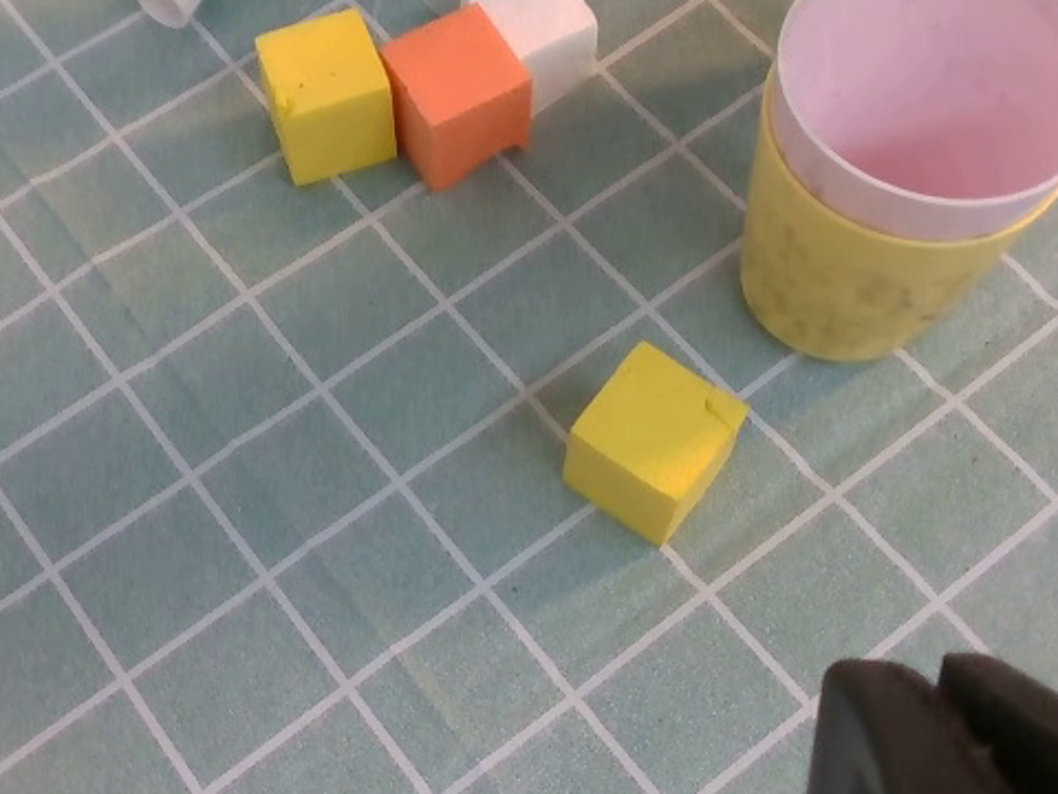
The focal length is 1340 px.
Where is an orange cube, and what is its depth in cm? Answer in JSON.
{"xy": [459, 82], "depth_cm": 41.1}
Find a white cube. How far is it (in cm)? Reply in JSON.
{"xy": [543, 16], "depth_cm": 43.0}
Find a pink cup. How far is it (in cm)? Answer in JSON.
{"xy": [940, 93], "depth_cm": 36.6}
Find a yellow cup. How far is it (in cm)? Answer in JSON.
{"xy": [847, 292], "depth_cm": 34.9}
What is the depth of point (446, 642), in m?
0.37
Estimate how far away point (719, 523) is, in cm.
38.6
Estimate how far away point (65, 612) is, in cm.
38.2
